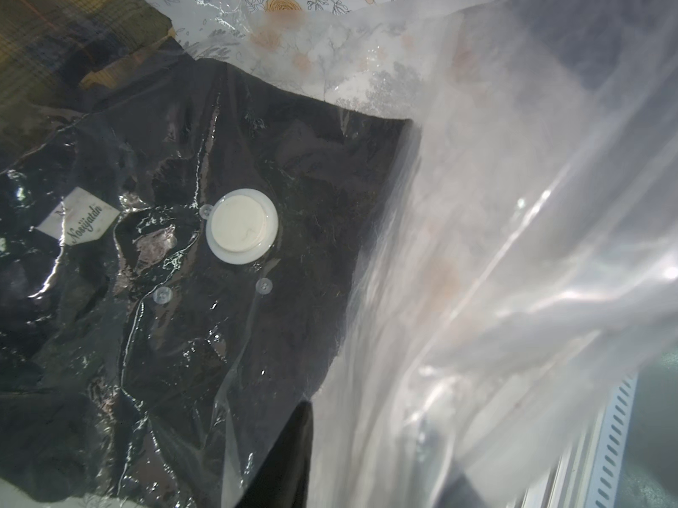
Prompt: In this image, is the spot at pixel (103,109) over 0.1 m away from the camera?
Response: Yes

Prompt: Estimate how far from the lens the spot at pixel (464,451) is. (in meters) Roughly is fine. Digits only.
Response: 0.25

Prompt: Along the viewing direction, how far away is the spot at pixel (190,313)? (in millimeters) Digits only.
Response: 194

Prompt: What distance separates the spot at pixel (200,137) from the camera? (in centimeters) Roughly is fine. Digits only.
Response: 21

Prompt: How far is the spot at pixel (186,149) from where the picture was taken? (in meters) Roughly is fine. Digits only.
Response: 0.20

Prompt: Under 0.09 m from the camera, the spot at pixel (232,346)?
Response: No

